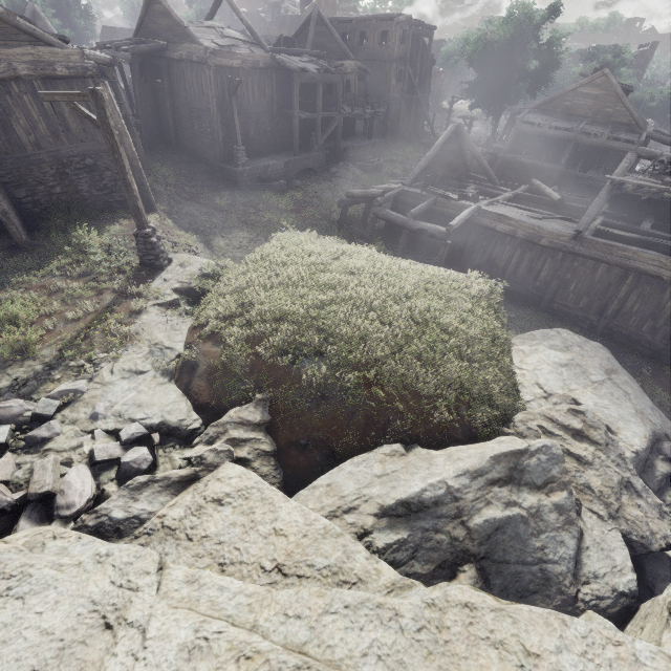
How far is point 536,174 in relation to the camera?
29.9 m

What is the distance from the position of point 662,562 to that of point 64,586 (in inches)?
447

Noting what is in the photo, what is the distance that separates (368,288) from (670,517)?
8722 mm

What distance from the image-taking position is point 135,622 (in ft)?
13.3

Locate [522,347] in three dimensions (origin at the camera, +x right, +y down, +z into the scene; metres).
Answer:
(7.08, 0.46, 12.69)

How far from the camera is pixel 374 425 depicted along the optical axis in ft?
24.1

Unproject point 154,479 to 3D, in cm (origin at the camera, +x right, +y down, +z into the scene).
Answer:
(-320, 255, 594)

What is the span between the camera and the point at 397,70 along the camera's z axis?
31.4 metres

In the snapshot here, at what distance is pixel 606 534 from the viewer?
686 centimetres

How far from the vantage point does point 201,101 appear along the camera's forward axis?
21.5 metres

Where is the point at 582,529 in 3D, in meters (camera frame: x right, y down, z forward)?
(4.87, 3.84, 6.62)

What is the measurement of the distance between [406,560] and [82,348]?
27.3ft

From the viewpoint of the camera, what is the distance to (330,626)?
4.03 meters

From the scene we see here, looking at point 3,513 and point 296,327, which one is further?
point 296,327

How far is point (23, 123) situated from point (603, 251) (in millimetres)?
22753

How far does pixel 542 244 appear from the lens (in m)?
15.5

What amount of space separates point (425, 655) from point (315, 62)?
30915 millimetres

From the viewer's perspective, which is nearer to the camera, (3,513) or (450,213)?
(3,513)

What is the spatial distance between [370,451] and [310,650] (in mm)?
3492

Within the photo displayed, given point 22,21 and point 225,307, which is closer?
point 225,307

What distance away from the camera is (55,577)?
4414mm

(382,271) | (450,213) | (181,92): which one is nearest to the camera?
(382,271)

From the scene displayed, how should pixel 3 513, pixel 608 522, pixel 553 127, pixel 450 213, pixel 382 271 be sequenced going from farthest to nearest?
pixel 553 127 → pixel 450 213 → pixel 382 271 → pixel 608 522 → pixel 3 513
